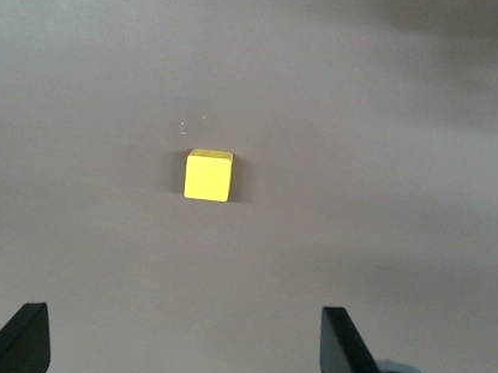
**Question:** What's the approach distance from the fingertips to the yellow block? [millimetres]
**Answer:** Approximately 356 mm

